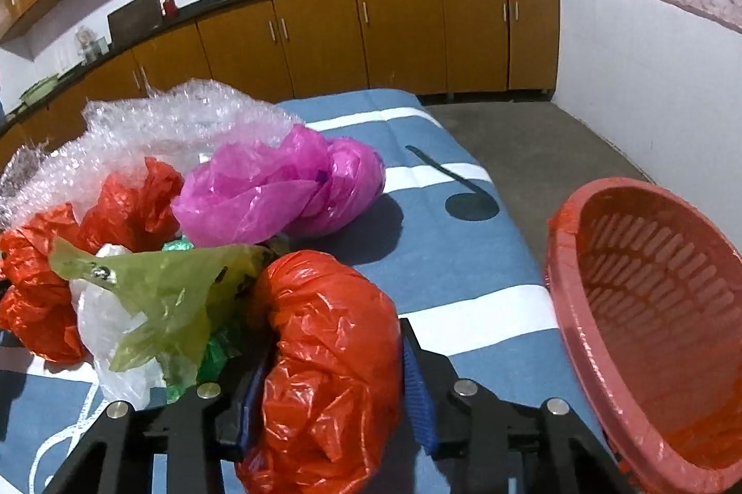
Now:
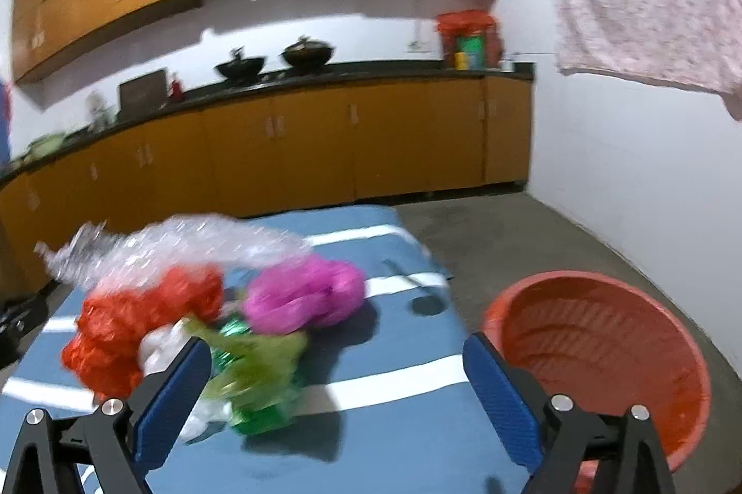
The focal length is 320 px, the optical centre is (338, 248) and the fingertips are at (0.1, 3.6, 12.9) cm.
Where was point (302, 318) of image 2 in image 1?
[277, 217]
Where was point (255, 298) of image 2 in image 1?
[194, 187]
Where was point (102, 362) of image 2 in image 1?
[36, 314]
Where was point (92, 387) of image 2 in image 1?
[33, 348]
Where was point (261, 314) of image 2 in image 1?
[201, 210]
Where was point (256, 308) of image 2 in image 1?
[194, 201]
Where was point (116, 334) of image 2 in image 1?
[41, 275]
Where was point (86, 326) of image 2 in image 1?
[9, 272]
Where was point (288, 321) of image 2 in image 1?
[250, 221]
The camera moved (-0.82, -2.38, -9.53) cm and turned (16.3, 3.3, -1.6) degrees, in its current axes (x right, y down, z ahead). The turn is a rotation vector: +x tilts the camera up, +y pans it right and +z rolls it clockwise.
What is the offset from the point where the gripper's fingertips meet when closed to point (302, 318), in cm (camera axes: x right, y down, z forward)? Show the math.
Match in image 1: (277, 217)
Lens distortion: small
With the camera's turn undone = (277, 217) rotated by (-16.3, -3.3, 1.6) degrees = (256, 307)
Disparity in x = 256 − 302 = -46 px
Pixels from centre = 256 − 338 = -82 px
Depth = (focal length × move right − pixels from centre × move ahead) / disparity = (320 × (-0.82) − (-82) × (-9.53)) / (-46) = (-262.4 − 781.46) / (-46) = -1043.86 / (-46) = 22.7 cm
Right of the camera ≈ -2.6 cm
Down from the camera ≈ 5.1 cm
From the fingertips = (right, down, depth) − fingertips = (-2.6, 5.1, 22.7) − (0.1, 3.6, 12.9) = (-2.7, 1.5, 9.8) cm
Between the fingers? no
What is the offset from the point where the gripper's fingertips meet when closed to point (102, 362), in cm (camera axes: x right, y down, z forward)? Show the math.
Match in image 1: (36, 314)
Lens distortion: too large to triangulate
Estimated depth ≈ 20.0 cm
Right of the camera ≈ -19.7 cm
Down from the camera ≈ 9.6 cm
From the fingertips = (right, down, depth) − fingertips = (-19.7, 9.6, 20.0) − (0.1, 3.6, 12.9) = (-19.8, 6.0, 7.1) cm
Between the fingers? no
